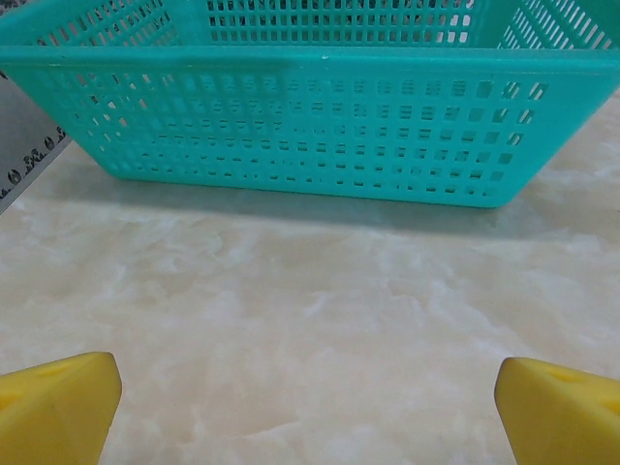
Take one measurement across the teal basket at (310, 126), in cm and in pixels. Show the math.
True size ≈ 28.8 cm
Edges: (38, 104), (602, 104)
Apparent size = 602 − 38 = 564 px
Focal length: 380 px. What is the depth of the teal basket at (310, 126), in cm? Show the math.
Depth = focal length × true size ÷ apparent size = 380 × 28.8 ÷ 564 = 19.4 cm
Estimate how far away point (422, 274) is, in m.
0.204
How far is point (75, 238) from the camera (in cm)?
24.2
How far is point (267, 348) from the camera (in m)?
0.180
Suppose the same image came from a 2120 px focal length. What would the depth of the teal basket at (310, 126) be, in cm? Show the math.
Depth = focal length × true size ÷ apparent size = 2120 × 28.8 ÷ 564 = 108.3 cm
